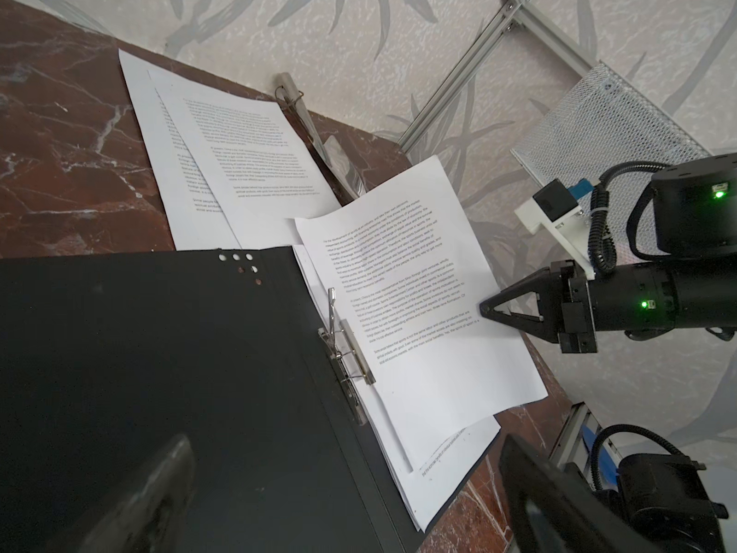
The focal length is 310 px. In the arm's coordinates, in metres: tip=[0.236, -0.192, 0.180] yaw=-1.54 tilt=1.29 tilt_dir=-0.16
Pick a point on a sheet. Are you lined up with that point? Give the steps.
Sheet: at (394, 248)
Spot straight below the gripper: (192, 530)
Error right in the picture ≈ 0.140 m
Error up in the picture ≈ 0.264 m
Picture right, in the arm's axes = (cos(yaw), sin(yaw)) = (cos(-1.54), sin(-1.54)) = (0.031, -1.000)
Picture up, in the arm's axes = (-sin(yaw), cos(yaw)) = (1.000, 0.031)
Move = error right * picture right + error up * picture up = 0.140 * (0.031, -1.000) + 0.264 * (1.000, 0.031) = (0.268, -0.132) m
Target = tip + move = (0.236, -0.192) + (0.268, -0.132) = (0.504, -0.324) m
Distance to move = sqrt(0.268^2 + (-0.132)^2) = 0.299 m
Lined up (within 0.02 m)? 0.299 >= 0.02, so no
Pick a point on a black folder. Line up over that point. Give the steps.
Black folder: at (68, 360)
Spot straight below the gripper: (192, 530)
Error right in the picture ≈ -0.105 m
Error up in the picture ≈ 0.076 m
Picture right, in the arm's axes = (cos(yaw), sin(yaw)) = (cos(-1.54), sin(-1.54)) = (0.031, -1.000)
Picture up, in the arm's axes = (-sin(yaw), cos(yaw)) = (1.000, 0.031)
Move = error right * picture right + error up * picture up = -0.105 * (0.031, -1.000) + 0.076 * (1.000, 0.031) = (0.073, 0.107) m
Target = tip + move = (0.236, -0.192) + (0.073, 0.107) = (0.309, -0.085) m
Distance to move = sqrt(0.073^2 + 0.107^2) = 0.130 m
Lined up to begin with (within 0.02 m)? 0.130 >= 0.02, so no
